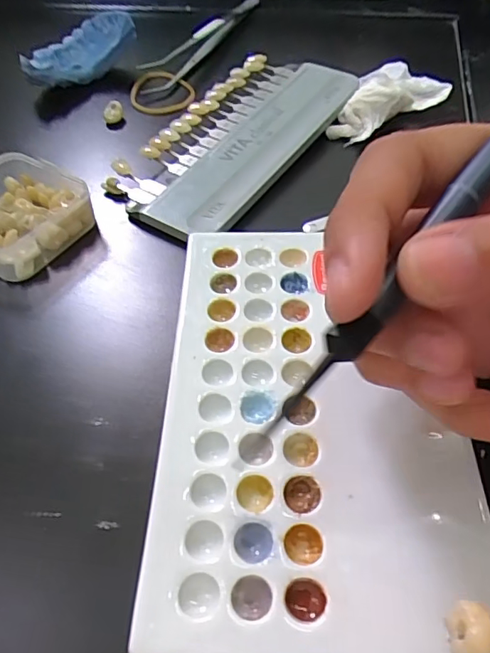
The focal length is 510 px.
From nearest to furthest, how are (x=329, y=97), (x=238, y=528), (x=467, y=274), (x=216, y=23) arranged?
1. (x=467, y=274)
2. (x=238, y=528)
3. (x=329, y=97)
4. (x=216, y=23)

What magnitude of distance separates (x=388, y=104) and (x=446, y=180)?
0.554ft

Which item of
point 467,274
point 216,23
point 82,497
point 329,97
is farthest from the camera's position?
point 82,497

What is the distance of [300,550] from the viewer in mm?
139

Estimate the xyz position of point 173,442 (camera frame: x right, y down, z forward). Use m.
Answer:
(-0.022, 0.035, 0.155)

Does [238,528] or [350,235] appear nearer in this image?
[350,235]

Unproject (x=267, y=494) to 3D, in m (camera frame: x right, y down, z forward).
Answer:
(0.007, 0.049, 0.147)

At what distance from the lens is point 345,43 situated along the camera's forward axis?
0.384 meters

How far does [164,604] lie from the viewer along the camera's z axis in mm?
126

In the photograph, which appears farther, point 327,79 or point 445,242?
point 327,79

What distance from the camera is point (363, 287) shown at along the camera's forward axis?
0.100 metres

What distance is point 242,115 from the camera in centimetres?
27.9

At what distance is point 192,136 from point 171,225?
0.223ft

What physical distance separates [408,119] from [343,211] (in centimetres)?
21.4

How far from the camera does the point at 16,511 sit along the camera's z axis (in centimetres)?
71.4

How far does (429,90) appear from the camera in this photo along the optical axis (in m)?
0.283

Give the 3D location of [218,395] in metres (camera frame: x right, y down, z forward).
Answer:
(-0.009, 0.023, 0.165)

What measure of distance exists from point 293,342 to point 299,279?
2.9cm

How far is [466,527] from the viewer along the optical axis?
0.450 ft

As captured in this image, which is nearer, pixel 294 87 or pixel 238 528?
pixel 238 528

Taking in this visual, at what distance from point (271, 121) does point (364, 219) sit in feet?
0.594

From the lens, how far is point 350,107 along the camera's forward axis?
269 mm
